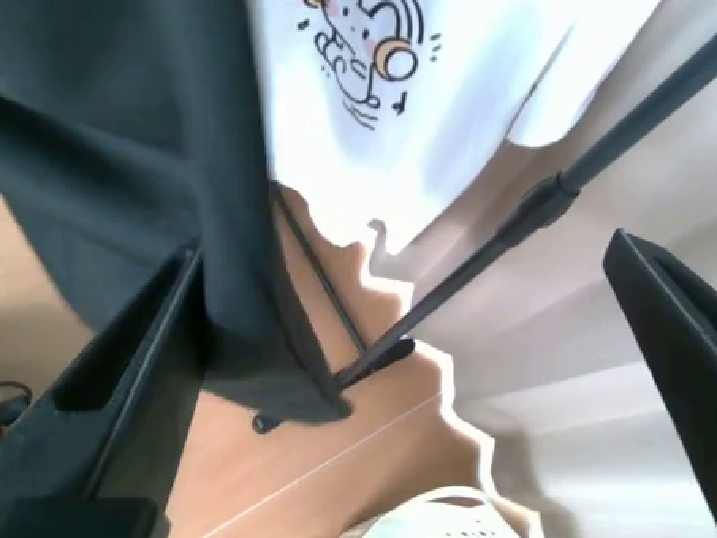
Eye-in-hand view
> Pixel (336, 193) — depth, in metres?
0.799 m
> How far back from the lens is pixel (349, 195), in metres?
0.784 m
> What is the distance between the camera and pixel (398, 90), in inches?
23.0 in
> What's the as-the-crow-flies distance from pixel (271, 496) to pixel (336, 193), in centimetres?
61.9 cm
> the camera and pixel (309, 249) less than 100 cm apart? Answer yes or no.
No
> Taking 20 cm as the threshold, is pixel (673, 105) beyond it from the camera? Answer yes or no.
Yes
